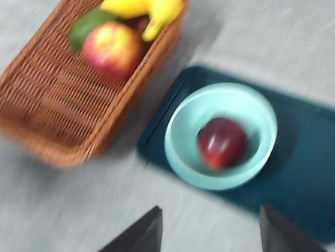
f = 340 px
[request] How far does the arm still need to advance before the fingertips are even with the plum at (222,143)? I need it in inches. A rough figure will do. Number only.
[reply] 9
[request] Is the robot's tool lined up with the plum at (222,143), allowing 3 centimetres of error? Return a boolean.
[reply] false
